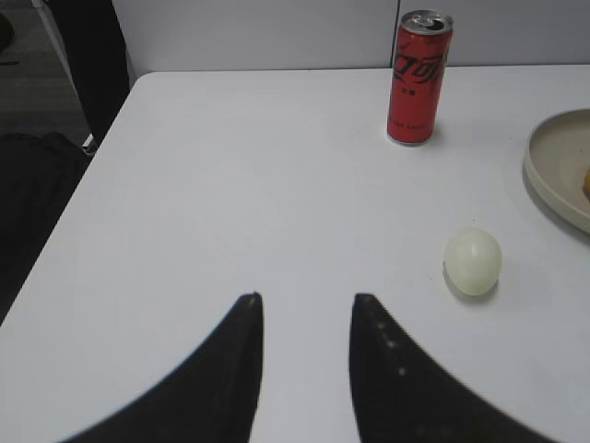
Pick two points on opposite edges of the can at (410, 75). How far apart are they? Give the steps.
Actual size ≈ 5.1 cm
Edge pixels: (392, 72), (441, 82)
Apparent size = √((441 - 392)² + (82 - 72)²) = 50 px
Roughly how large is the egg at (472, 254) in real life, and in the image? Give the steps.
Actual size ≈ 6.2 cm
Edge pixels: (472, 226), (472, 301)
Apparent size = 301 - 226 = 75 px
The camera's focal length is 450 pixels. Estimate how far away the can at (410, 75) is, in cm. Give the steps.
Depth = focal length × actual size / apparent size = 450 × 5.1 / 50 = 45.9 cm
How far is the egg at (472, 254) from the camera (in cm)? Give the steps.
Depth = focal length × actual size / apparent size = 450 × 6.2 / 75 = 37.2 cm
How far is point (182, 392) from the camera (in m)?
0.072
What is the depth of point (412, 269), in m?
0.400
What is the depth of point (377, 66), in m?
0.651
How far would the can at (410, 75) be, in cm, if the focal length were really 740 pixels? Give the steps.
Depth = focal length × actual size / apparent size = 740 × 5.1 / 50 = 75.5 cm
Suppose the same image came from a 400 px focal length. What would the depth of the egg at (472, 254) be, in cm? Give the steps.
Depth = focal length × actual size / apparent size = 400 × 6.2 / 75 = 33.1 cm
